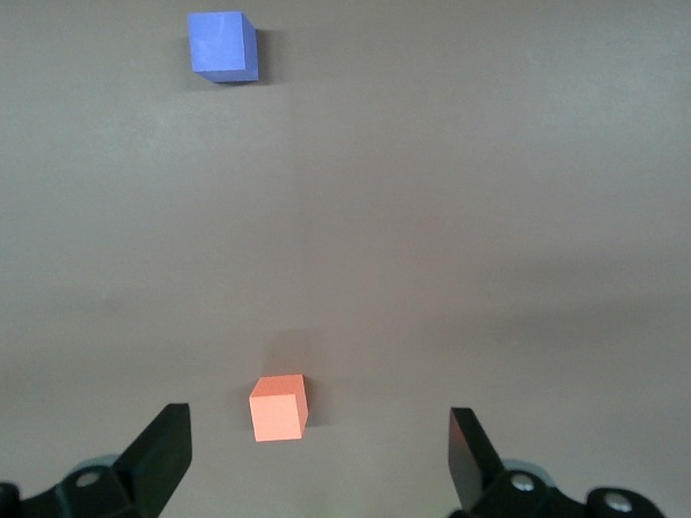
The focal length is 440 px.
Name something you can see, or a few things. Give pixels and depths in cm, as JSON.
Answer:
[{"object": "purple block", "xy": [223, 46], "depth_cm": 47.6}, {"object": "orange block", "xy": [279, 408], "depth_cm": 55.8}]

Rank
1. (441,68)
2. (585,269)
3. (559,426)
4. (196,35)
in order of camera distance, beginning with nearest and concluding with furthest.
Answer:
(196,35)
(441,68)
(585,269)
(559,426)

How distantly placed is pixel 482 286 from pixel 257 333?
1.017ft

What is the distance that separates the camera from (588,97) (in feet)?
1.72

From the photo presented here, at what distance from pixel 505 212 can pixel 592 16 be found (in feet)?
0.82

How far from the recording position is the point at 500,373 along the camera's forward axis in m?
0.60

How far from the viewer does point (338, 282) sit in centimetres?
58.7

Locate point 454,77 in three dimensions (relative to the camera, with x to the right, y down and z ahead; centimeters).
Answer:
(13.2, -22.0, 52.8)

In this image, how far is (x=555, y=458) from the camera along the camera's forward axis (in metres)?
0.62

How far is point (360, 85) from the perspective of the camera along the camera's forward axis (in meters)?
0.54

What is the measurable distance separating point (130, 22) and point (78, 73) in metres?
0.09

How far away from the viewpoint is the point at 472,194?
555 mm

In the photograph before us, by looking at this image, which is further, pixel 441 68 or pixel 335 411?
pixel 335 411

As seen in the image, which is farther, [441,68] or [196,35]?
[441,68]

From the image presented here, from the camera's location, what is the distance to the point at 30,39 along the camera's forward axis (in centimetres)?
54.1

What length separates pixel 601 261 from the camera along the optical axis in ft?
1.85

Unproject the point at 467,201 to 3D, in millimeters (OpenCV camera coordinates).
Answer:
(156, -73, 557)

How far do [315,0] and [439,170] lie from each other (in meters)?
0.25
